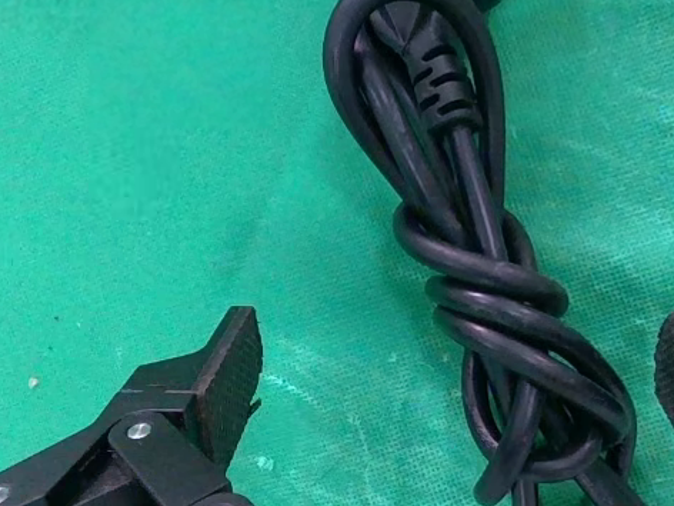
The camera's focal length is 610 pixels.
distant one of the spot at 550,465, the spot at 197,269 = spot at 197,269
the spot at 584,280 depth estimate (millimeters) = 166
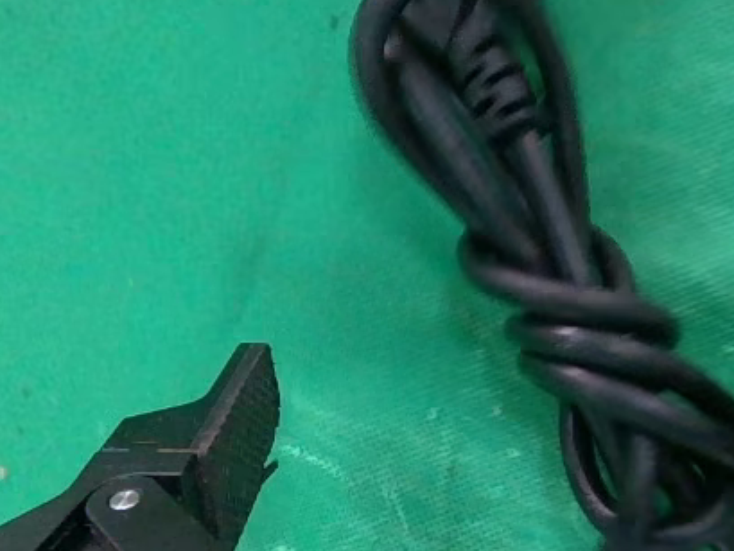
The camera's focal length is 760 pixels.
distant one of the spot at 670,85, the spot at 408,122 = spot at 670,85
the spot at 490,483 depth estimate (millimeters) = 178
